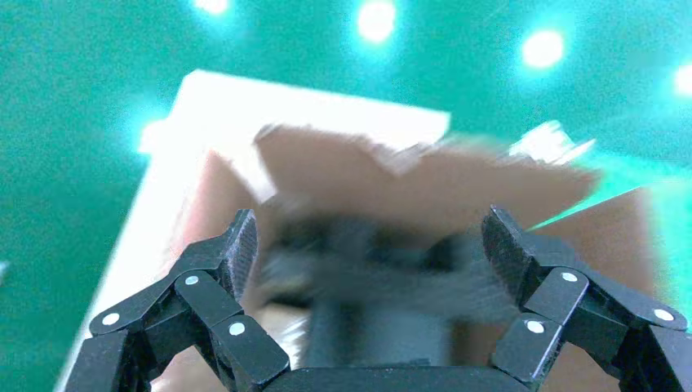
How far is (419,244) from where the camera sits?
1.148 ft

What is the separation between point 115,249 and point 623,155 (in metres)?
0.618

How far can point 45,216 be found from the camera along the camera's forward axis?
0.398m

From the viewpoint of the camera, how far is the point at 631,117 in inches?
17.96

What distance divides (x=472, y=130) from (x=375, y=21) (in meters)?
0.197

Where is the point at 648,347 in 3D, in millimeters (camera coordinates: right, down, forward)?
(73, 36, 86)

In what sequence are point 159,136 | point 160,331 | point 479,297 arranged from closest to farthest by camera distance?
point 160,331, point 479,297, point 159,136

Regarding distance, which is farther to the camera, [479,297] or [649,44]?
[649,44]

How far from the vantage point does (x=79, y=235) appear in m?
0.394

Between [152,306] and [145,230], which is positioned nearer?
[152,306]

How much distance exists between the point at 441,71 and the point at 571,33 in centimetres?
19.8

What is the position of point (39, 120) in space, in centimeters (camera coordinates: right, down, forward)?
(-37.3, -9.7, 42.6)

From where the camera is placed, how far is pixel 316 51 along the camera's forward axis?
463 mm

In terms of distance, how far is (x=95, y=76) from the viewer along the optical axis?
44.3cm

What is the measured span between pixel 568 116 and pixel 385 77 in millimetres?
240

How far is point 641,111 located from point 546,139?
0.462 feet

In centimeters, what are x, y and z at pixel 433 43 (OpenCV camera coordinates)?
(11.6, -21.0, 47.3)

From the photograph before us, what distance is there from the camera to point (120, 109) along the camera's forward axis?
43.3cm

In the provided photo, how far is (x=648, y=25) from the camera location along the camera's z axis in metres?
0.492

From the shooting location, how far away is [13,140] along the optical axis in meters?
0.419

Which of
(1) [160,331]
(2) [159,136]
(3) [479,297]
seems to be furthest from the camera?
(2) [159,136]

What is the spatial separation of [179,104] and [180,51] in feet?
0.253
